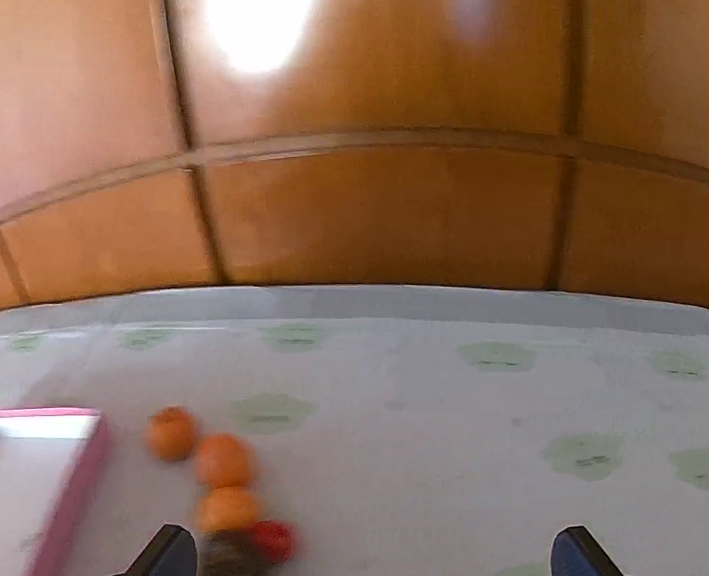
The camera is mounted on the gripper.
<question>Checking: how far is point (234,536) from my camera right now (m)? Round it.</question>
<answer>0.21 metres.</answer>
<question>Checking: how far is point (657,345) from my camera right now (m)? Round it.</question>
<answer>0.37 metres.</answer>
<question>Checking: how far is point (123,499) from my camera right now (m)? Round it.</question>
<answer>0.27 metres.</answer>
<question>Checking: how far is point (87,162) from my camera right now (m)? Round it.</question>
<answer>0.48 metres.</answer>
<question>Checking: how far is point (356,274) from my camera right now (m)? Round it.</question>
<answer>0.52 metres.</answer>
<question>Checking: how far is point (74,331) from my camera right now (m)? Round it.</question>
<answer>0.48 metres.</answer>
